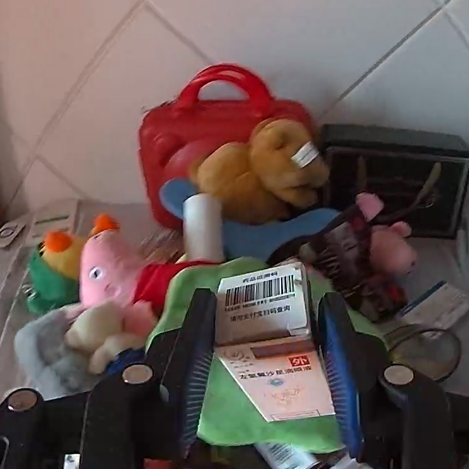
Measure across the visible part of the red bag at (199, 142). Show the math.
Real span ~ 24.9 cm
Edges: (145, 181), (270, 93)
Span in the image = sqrt((270 - 145)**2 + (181 - 93)**2) = 153 px
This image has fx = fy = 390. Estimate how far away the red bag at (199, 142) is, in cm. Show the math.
Depth = focal length * real span / span in the image = 390 * 24.9 / 153 = 63.5 cm
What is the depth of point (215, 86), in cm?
65.1
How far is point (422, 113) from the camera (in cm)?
73.7
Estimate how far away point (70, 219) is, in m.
0.714
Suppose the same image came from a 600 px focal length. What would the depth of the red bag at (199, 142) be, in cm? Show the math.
Depth = focal length * real span / span in the image = 600 * 24.9 / 153 = 97.6 cm
